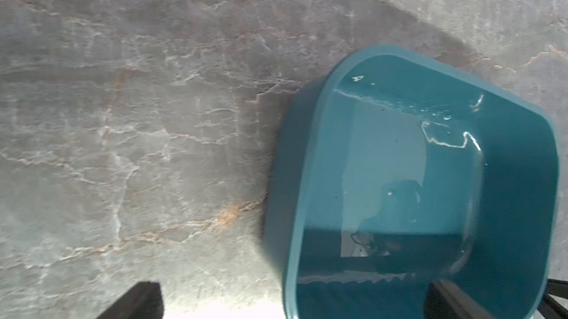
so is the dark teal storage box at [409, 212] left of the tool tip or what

nope

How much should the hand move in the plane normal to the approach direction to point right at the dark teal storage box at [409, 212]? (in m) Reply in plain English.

Go 0.108 metres right and 0.089 metres down.

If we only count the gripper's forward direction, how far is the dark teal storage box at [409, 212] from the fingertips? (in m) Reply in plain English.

Close to 0.139 metres.

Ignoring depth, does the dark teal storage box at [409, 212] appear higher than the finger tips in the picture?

Yep.

